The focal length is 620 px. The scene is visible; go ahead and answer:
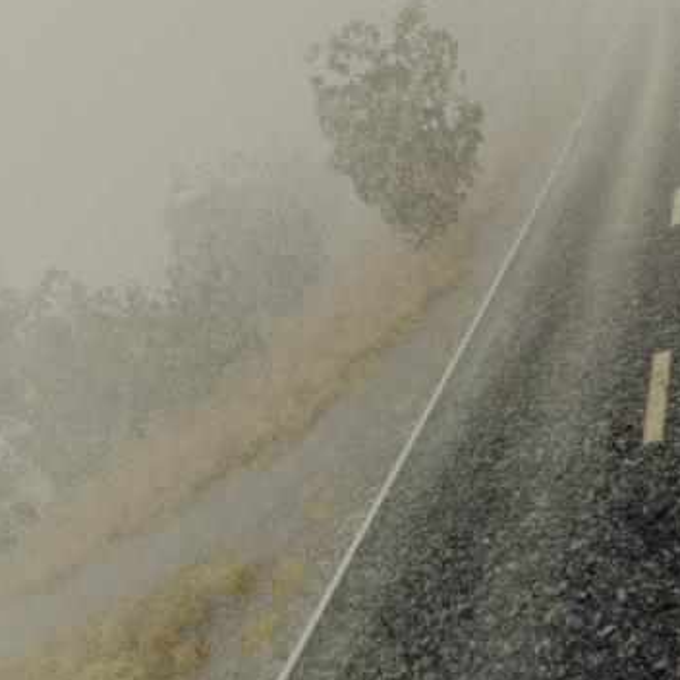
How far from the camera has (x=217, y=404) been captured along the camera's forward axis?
1953 cm

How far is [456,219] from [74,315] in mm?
12094

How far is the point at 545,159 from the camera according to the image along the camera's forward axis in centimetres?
2088

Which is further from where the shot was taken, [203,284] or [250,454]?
[203,284]

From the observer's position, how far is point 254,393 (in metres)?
18.3

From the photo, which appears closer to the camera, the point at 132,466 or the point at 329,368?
the point at 329,368

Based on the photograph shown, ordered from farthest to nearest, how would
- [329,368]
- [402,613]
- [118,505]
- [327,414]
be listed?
[118,505], [329,368], [327,414], [402,613]

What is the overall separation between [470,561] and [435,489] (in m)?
1.61

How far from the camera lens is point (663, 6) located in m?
33.5

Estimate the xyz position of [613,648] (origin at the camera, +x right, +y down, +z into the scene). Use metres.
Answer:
(1.80, 2.03, 3.66)

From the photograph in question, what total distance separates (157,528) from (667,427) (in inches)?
475

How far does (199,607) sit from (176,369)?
501 inches

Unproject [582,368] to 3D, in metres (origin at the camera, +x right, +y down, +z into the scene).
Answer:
(2.88, 0.35, 7.13)

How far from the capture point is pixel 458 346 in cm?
1109

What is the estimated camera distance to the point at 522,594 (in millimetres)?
4611

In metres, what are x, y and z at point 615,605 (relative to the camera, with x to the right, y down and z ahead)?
(1.93, 1.86, 3.94)

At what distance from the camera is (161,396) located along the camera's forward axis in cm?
2223

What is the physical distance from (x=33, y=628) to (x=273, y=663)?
32.9 ft

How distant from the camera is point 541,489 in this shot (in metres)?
5.62

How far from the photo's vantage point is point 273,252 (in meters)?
24.8

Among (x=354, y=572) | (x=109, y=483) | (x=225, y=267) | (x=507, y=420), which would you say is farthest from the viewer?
(x=225, y=267)

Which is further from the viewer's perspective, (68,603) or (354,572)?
(68,603)
